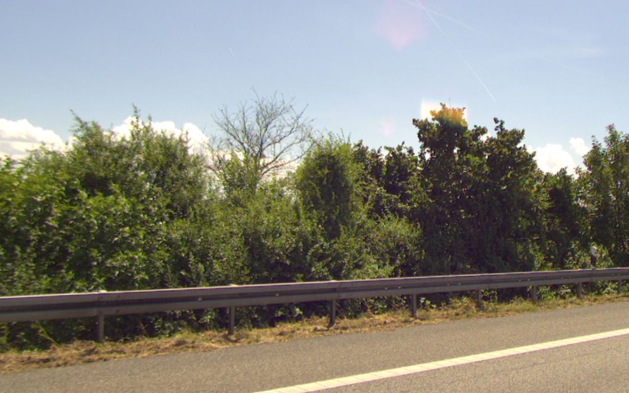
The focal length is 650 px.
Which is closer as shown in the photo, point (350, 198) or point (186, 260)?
point (186, 260)

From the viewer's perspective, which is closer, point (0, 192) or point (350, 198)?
point (0, 192)

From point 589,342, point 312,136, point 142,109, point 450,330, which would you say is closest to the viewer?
point 589,342

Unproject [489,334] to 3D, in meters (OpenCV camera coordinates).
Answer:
(2.68, 2.03, 9.69)

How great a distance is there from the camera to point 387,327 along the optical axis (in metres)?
10.7

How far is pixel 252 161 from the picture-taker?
51.6 ft

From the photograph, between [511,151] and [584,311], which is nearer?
[584,311]

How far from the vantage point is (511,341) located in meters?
9.04

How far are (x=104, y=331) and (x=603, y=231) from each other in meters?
17.9

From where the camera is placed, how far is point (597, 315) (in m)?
11.8

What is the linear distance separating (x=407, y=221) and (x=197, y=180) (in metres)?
5.57

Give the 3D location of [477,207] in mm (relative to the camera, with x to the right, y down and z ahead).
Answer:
(4751, 315, 18632)

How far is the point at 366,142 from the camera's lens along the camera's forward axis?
18.3m

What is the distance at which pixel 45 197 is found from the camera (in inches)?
461

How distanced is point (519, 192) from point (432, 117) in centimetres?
348

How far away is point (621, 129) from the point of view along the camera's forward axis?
23472 mm

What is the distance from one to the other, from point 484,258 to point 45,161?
1161 centimetres

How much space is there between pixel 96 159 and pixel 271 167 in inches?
210

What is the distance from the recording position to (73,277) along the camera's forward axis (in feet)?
36.8

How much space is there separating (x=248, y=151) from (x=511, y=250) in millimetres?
8474

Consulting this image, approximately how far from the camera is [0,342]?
9942 mm

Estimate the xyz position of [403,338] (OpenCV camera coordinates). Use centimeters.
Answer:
(132, 202, 940)

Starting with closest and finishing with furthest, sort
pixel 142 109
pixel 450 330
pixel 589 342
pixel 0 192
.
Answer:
pixel 589 342, pixel 450 330, pixel 0 192, pixel 142 109
